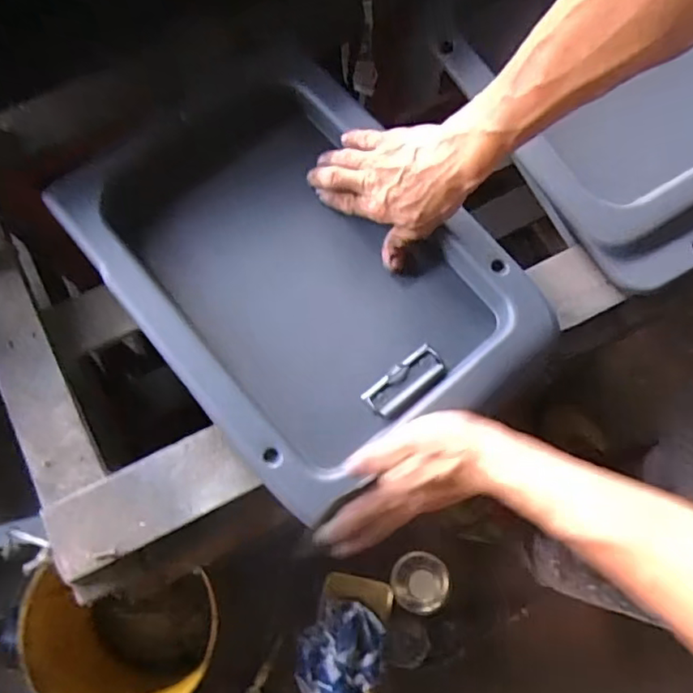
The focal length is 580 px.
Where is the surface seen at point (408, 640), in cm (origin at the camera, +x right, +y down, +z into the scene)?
(9.7, 46.5, 91.4)

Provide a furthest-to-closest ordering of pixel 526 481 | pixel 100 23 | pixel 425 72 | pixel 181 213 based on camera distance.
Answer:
pixel 425 72 → pixel 100 23 → pixel 181 213 → pixel 526 481

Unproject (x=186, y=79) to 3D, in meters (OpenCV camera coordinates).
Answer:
(-0.193, -0.324, 0.704)

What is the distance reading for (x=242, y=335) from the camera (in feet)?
1.723

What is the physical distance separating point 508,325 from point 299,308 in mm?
189

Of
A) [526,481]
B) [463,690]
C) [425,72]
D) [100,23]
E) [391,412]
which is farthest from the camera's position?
[463,690]

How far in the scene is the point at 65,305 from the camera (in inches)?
33.19

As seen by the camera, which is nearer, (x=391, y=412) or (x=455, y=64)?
(x=391, y=412)

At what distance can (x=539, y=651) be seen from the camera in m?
1.027

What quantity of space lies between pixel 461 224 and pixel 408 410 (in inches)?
6.88

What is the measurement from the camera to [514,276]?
51.0 centimetres

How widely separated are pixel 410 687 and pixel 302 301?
0.821m

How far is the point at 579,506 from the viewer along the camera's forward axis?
0.341 meters

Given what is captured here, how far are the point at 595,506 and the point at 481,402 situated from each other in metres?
0.167

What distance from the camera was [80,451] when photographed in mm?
513

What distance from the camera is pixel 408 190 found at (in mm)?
481

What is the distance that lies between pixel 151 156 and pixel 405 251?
256 millimetres

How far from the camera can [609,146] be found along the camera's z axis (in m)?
0.668

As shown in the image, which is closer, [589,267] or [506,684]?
[589,267]

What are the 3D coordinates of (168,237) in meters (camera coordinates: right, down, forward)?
(-0.165, -0.101, 0.538)

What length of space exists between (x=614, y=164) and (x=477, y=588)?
0.742m

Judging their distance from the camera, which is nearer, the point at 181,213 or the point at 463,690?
the point at 181,213

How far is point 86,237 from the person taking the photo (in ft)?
1.701
